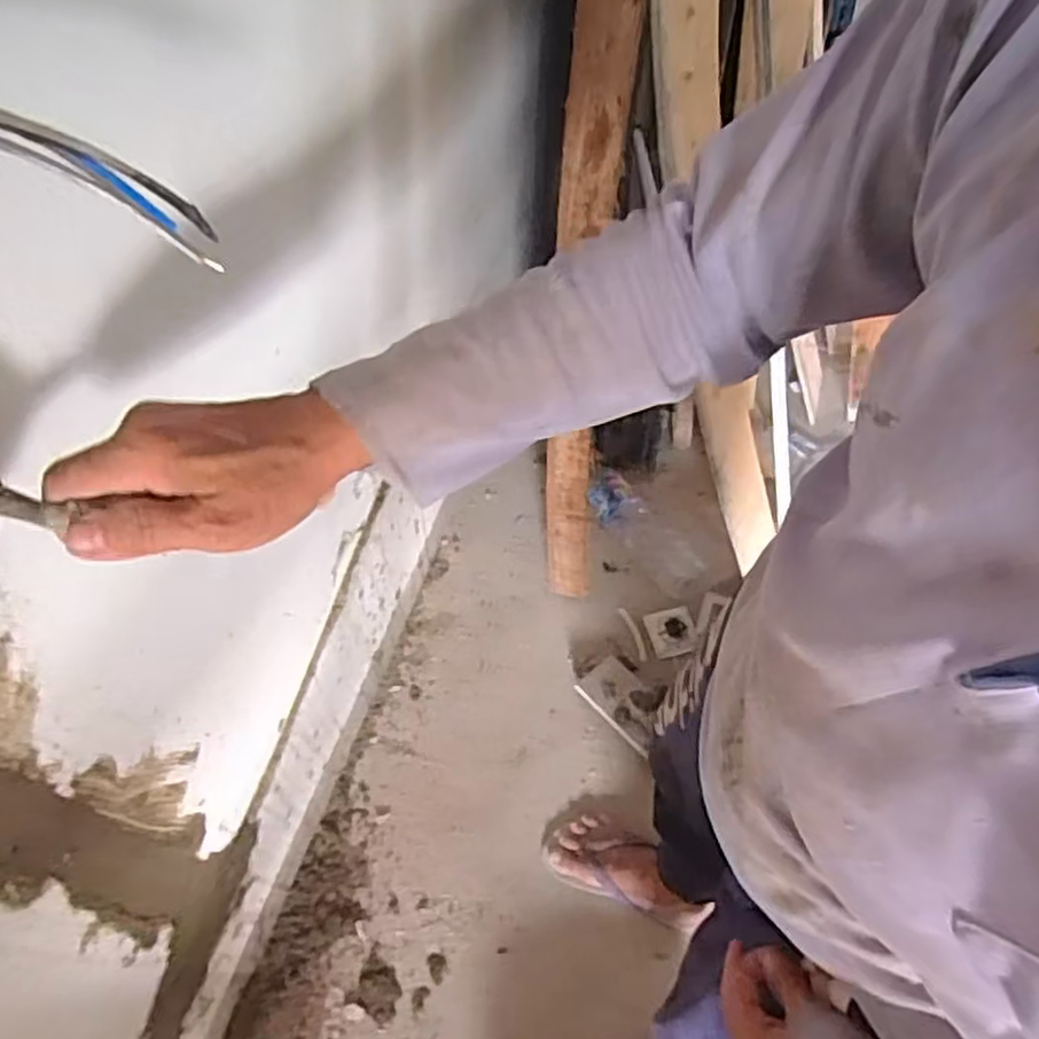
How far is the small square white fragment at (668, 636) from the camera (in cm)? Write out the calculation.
Endpoints: (663, 609), (680, 656)
Actual size ~ 8.8 cm
Size in the image = sqrt((680 - 663)**2 + (656 - 609)**2) = 50 px
Focal length ~ 790 px
Distance from the camera = focal length * actual size / size in the image = 790 * 8.8 / 50 = 139.0 cm
